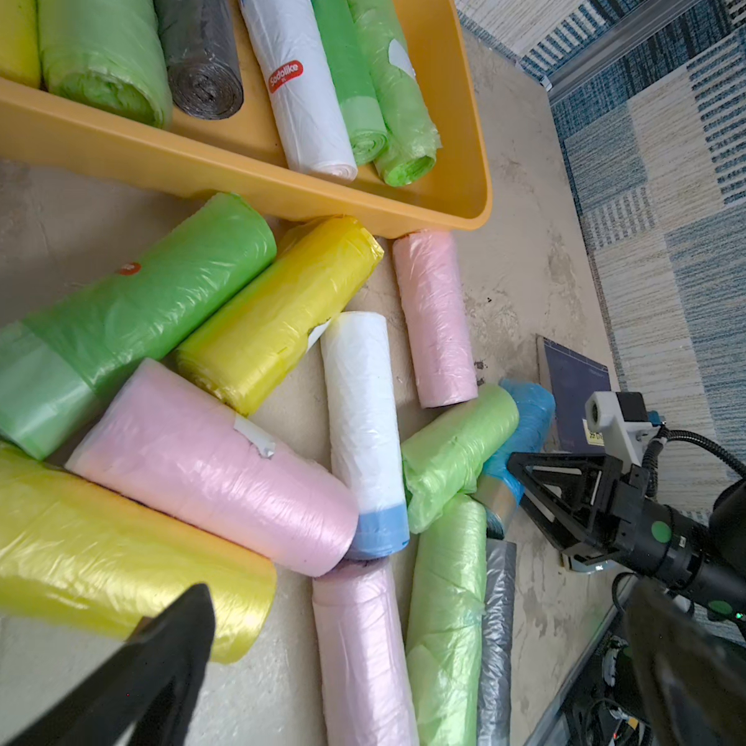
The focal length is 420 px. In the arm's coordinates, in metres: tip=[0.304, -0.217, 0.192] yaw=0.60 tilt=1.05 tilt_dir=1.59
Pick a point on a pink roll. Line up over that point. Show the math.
Pink roll: pixel (171, 449)
Going straight down, the gripper lands at: (216, 560)
Offset right in the image ≈ -0.028 m
Offset up in the image ≈ 0.042 m
Image right, in the arm's axes = (cos(yaw), sin(yaw)) = (cos(0.60), sin(0.60)) = (0.825, 0.565)
Image up, in the arm's axes = (-sin(yaw), cos(yaw)) = (-0.565, 0.825)
Move = offset right * image right + offset up * image up = -0.028 * (0.825, 0.565) + 0.042 * (-0.565, 0.825) = (-0.047, 0.019) m
Goal = tip + move = (0.304, -0.217) + (-0.047, 0.019) = (0.257, -0.198) m
Length of the move = sqrt((-0.047)^2 + 0.019^2) = 0.051 m
Lined up already (within 0.02 m)? 0.051 >= 0.02, so no
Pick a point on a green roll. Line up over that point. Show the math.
Green roll: pixel (38, 377)
Going straight down, the gripper lands at: (216, 560)
Offset right in the image ≈ -0.074 m
Offset up in the image ≈ 0.063 m
Image right, in the arm's axes = (cos(yaw), sin(yaw)) = (cos(0.60), sin(0.60)) = (0.825, 0.565)
Image up, in the arm's axes = (-sin(yaw), cos(yaw)) = (-0.565, 0.825)
Move = offset right * image right + offset up * image up = -0.074 * (0.825, 0.565) + 0.063 * (-0.565, 0.825) = (-0.097, 0.010) m
Goal = tip + move = (0.304, -0.217) + (-0.097, 0.010) = (0.207, -0.207) m
Length of the move = sqrt((-0.097)^2 + 0.010^2) = 0.098 m
Lined up already (within 0.02 m)? 0.098 >= 0.02, so no
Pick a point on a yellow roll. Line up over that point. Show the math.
Yellow roll: pixel (22, 539)
Going straight down, the gripper lands at: (216, 560)
Offset right in the image ≈ -0.067 m
Offset up in the image ≈ 0.010 m
Image right, in the arm's axes = (cos(yaw), sin(yaw)) = (cos(0.60), sin(0.60)) = (0.825, 0.565)
Image up, in the arm's axes = (-sin(yaw), cos(yaw)) = (-0.565, 0.825)
Move = offset right * image right + offset up * image up = -0.067 * (0.825, 0.565) + 0.010 * (-0.565, 0.825) = (-0.061, -0.030) m
Goal = tip + move = (0.304, -0.217) + (-0.061, -0.030) = (0.243, -0.247) m
Length of the move = sqrt((-0.061)^2 + (-0.030)^2) = 0.068 m
Lined up already (within 0.02 m)? 0.068 >= 0.02, so no
